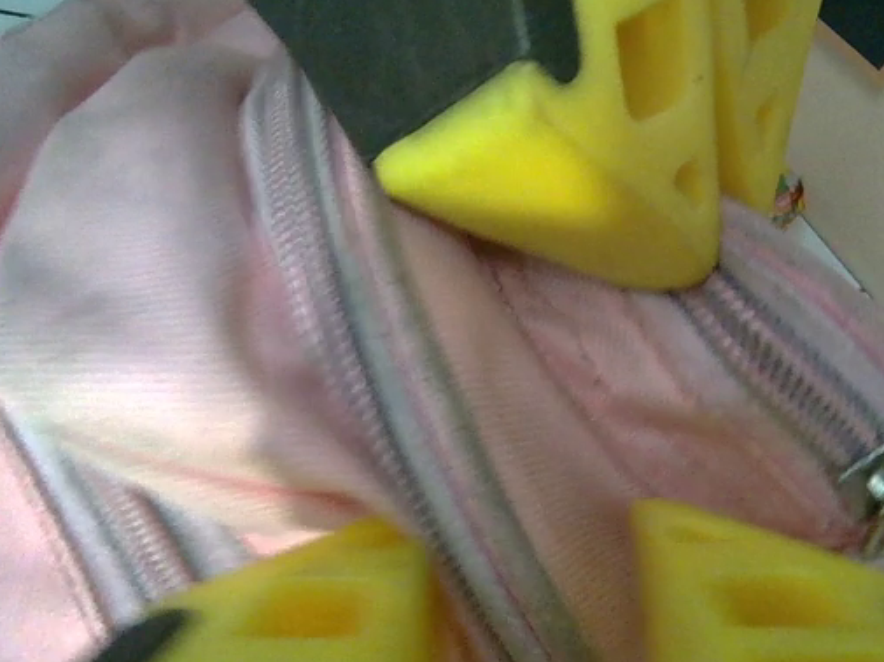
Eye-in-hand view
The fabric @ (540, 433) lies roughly 0.02 m from the fingertips.
